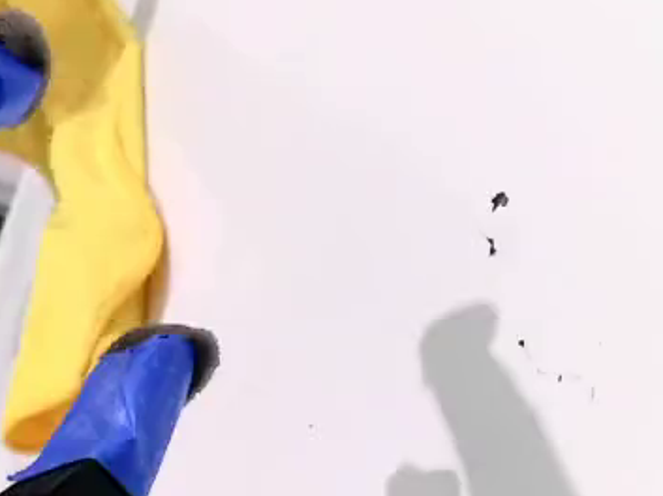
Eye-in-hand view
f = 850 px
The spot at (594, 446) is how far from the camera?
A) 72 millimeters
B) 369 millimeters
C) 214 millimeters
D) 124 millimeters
D
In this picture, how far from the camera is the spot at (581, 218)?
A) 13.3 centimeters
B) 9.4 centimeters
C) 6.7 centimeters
A
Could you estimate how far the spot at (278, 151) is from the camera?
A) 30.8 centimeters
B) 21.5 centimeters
B
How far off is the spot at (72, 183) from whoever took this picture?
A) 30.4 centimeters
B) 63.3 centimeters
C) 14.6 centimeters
A
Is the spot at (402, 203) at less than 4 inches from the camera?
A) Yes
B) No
B
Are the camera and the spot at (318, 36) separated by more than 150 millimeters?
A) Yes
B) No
A
